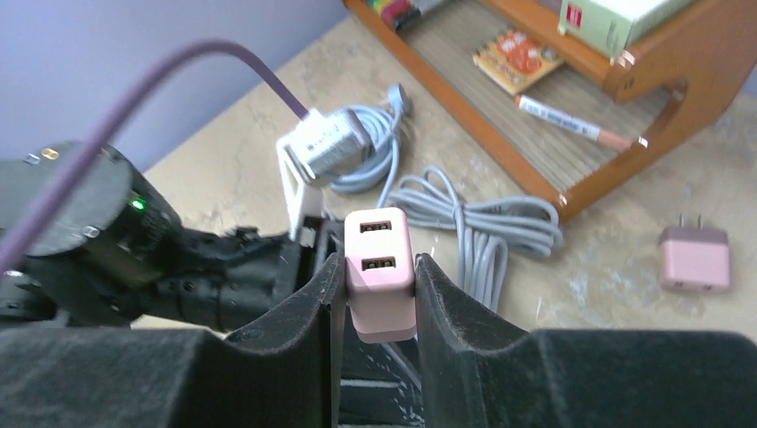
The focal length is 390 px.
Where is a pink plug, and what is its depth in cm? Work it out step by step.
Location: (694, 250)
Edge pixels: (694, 227), (694, 290)
Apparent size = 290 - 227 = 63 px
True size: about 4.9 cm
Distance = focal length * true size / apparent size = 390 * 4.9 / 63 = 30.3 cm
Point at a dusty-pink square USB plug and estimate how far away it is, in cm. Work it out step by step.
Location: (377, 234)
Edge pixels: (375, 209), (385, 341)
Apparent size = sqrt((385 - 375)^2 + (341 - 209)^2) = 132 px
True size: about 5.4 cm
Distance = focal length * true size / apparent size = 390 * 5.4 / 132 = 16.0 cm
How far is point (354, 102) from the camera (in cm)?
53.2
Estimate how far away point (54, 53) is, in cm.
50.1
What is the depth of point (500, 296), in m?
0.358
